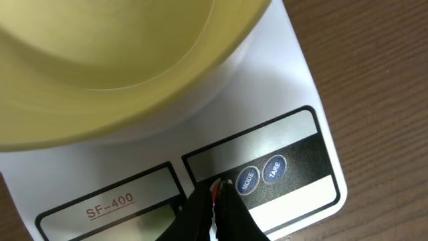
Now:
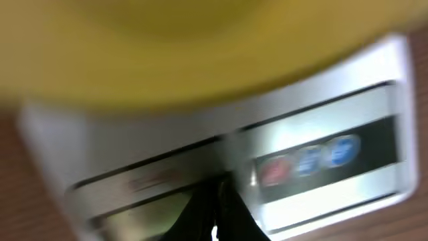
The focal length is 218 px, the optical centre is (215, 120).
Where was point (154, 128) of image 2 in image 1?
[113, 158]
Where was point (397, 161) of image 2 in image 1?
[332, 172]
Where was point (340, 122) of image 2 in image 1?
[275, 142]
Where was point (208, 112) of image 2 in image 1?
[158, 141]
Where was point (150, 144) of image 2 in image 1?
[109, 173]
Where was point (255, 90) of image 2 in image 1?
[197, 120]
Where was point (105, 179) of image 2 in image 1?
[70, 207]
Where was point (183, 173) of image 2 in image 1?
[141, 196]
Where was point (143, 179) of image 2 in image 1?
[105, 205]
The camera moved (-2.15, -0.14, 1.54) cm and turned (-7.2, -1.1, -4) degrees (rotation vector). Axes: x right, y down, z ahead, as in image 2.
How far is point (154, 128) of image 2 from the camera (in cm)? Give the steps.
Same point in image 1: (113, 158)
Lens distortion: small
Corrected for the turn = (113, 158) rotated by (7.2, 1.1, 4) degrees = (118, 123)
Shift in x = 118 - 154 = -36 px
Pixels from centre = 118 - 215 = -97 px
Depth = (focal length * move right - pixels from centre * move ahead) / shift = (218 * (-2.15) - (-97) * 1.54) / (-36) = (-468.7 - (-149.38)) / (-36) = -319.32 / (-36) = 8.9 cm
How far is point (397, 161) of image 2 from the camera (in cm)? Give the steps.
Same point in image 1: (332, 172)
Lens distortion: small
Corrected for the turn = (332, 172) rotated by (7.2, 1.1, 4) degrees = (332, 152)
Shift in x = 332 - 397 = -65 px
Pixels from centre = 332 - 215 = 117 px
Depth = (focal length * move right - pixels from centre * move ahead) / shift = (218 * (-2.15) - 117 * 1.54) / (-65) = (-468.7 - 180.18) / (-65) = -648.88 / (-65) = 10.0 cm
